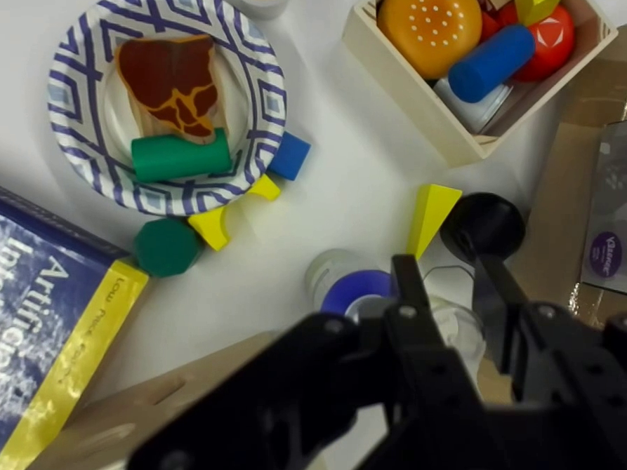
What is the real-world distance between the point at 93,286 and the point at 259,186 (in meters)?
0.122

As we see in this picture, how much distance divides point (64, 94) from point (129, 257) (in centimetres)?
11.2

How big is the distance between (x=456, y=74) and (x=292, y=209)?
0.153 meters

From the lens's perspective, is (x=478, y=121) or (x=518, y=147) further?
(x=518, y=147)

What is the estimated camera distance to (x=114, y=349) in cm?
36.2

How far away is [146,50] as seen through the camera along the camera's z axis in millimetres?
357

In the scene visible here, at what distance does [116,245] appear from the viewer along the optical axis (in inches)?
15.08

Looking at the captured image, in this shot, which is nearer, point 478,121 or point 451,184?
point 478,121

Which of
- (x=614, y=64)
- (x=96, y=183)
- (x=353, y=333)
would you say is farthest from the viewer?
(x=614, y=64)

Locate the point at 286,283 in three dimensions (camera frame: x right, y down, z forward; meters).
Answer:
(-0.020, 0.037, 0.396)

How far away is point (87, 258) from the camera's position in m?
0.333

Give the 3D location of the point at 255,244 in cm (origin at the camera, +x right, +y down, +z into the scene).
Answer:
(-4.3, 0.7, 39.3)

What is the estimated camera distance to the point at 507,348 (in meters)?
0.133

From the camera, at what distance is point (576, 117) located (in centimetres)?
37.5

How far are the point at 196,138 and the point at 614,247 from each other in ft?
0.921

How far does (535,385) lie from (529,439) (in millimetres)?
27

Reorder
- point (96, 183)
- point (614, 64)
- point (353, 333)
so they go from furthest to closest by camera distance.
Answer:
point (614, 64) → point (96, 183) → point (353, 333)

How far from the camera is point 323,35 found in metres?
0.389

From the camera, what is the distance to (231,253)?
0.392 meters

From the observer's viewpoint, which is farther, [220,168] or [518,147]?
[518,147]

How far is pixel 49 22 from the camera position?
374 mm

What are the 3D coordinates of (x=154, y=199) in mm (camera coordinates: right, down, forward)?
(-104, -23, 347)

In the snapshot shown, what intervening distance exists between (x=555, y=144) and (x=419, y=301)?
0.308 m
